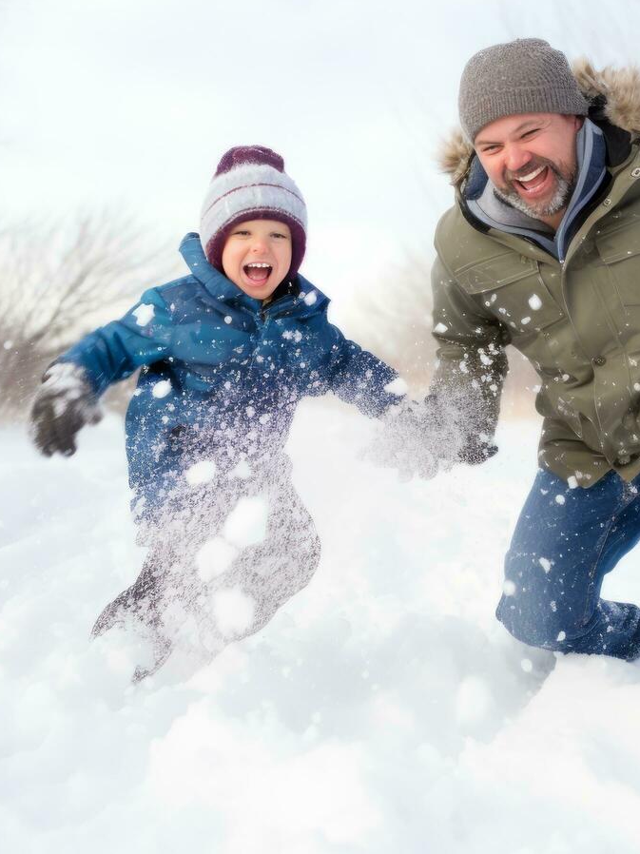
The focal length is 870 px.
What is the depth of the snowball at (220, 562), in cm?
258.6
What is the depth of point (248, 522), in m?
2.588
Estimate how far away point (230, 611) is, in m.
2.453
